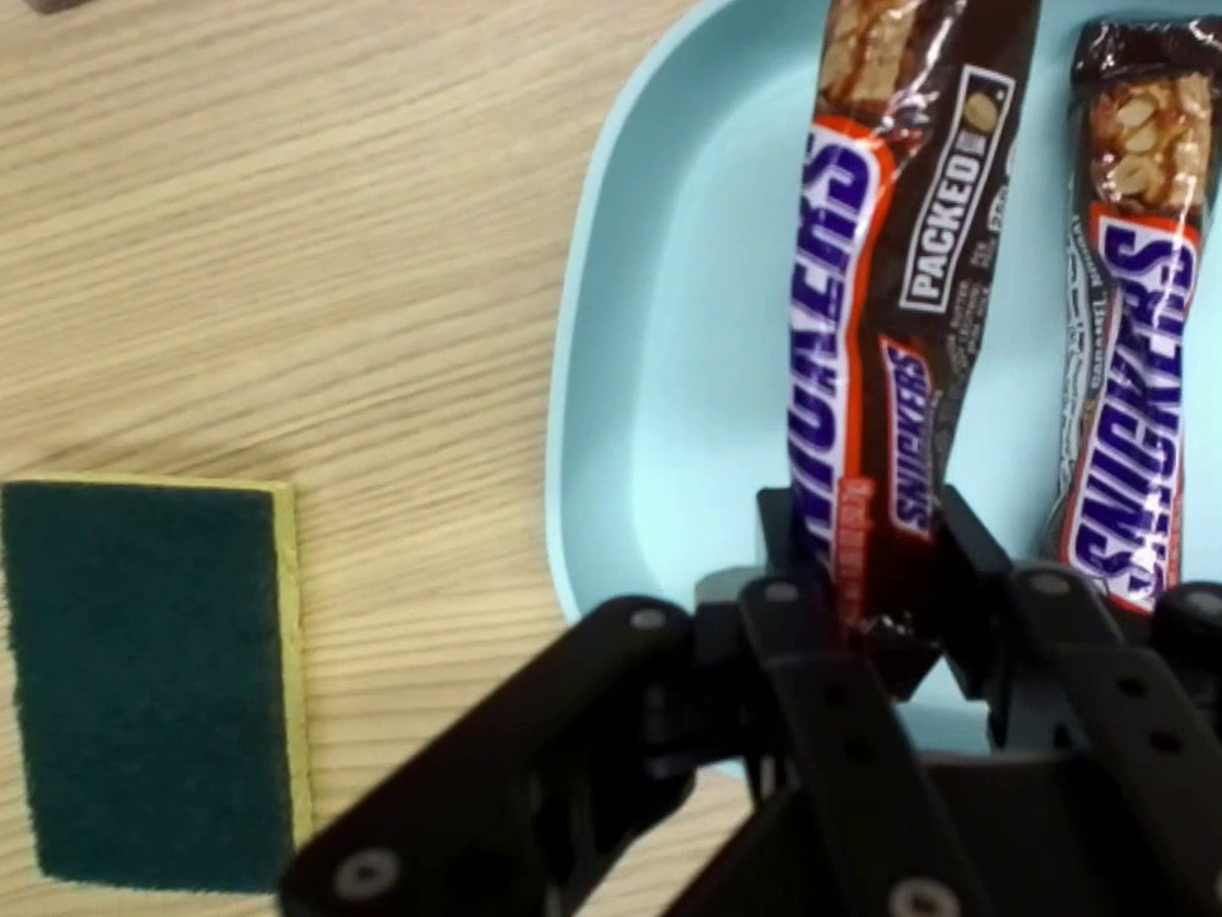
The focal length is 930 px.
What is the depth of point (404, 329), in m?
0.233
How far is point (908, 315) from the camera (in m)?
0.138
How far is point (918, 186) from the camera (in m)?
0.134
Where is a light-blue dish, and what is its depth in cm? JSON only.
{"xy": [710, 343], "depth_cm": 22.6}
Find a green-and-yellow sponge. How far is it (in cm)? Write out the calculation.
Position in the image: (152, 688)
Opposite edges: (14, 694), (301, 676)
Size in the image = sqrt((301 - 14)**2 + (694 - 676)**2) = 288 px
Real size ~ 7.3 cm
Depth = focal length * real size / size in the image = 930 * 7.3 / 288 = 23.6 cm
